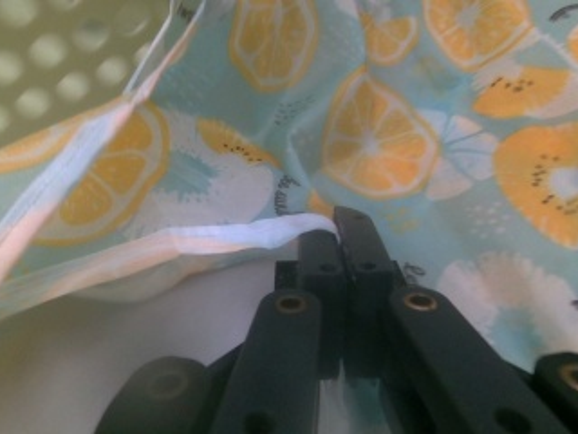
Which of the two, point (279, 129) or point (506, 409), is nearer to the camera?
point (506, 409)

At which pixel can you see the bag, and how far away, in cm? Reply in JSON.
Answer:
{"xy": [212, 239], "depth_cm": 12.9}

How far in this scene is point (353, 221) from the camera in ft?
0.352

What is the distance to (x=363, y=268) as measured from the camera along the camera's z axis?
0.269ft

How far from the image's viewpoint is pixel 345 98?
177 mm

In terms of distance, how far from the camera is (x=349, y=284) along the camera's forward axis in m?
0.082

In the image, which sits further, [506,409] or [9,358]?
[9,358]

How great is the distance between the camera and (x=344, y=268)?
85 millimetres

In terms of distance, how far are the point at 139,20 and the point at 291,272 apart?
105 mm

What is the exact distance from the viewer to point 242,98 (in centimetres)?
17.0

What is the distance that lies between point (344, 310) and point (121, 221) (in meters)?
0.096

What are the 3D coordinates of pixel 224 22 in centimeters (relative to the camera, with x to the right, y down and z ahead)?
(-2.4, -7.4, 14.9)

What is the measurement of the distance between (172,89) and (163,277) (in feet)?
0.240

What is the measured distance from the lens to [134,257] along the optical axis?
0.420ft

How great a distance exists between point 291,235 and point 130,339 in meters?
0.060

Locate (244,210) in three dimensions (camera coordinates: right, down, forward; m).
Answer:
(-0.017, -0.002, 0.149)

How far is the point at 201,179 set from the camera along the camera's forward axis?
158mm
